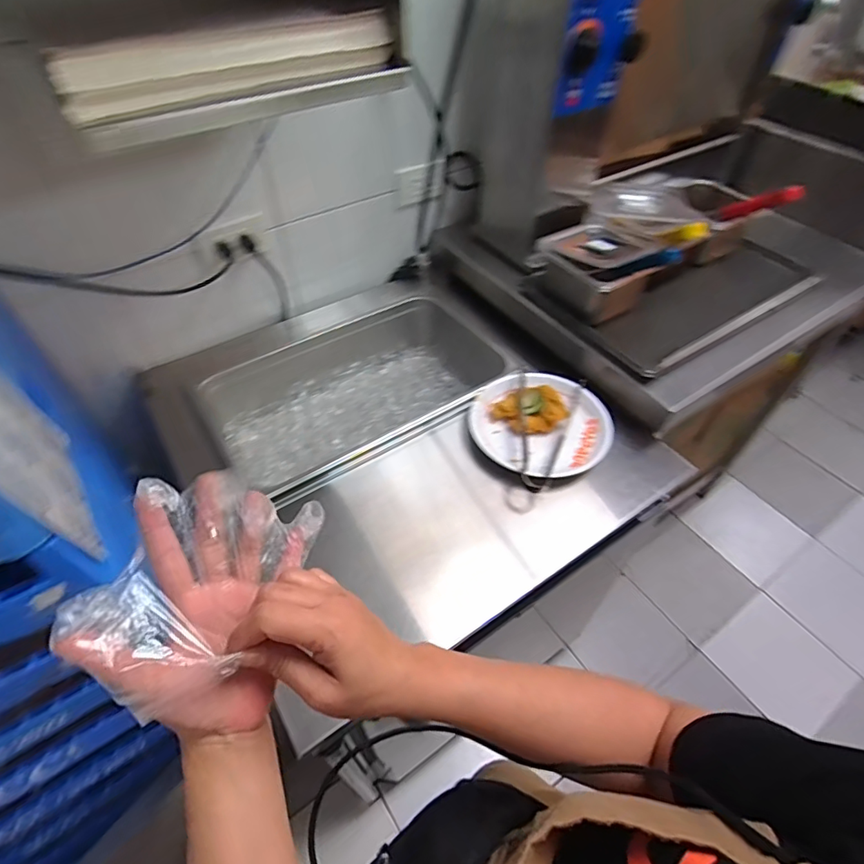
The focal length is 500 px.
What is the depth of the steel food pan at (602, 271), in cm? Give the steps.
Edge pixels: (541, 267), (662, 267)
Physical span ≈ 21.3 cm
Span in the image = 662 - 541 = 121 px
Distance from the camera = focal length × physical span / span in the image = 500 × 21.3 / 121 = 88.0 cm
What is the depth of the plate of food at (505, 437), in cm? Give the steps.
Edge pixels: (467, 426), (614, 426)
Physical span ≈ 23.9 cm
Span in the image = 614 - 467 = 147 px
Distance from the camera = focal length × physical span / span in the image = 500 × 23.9 / 147 = 81.3 cm
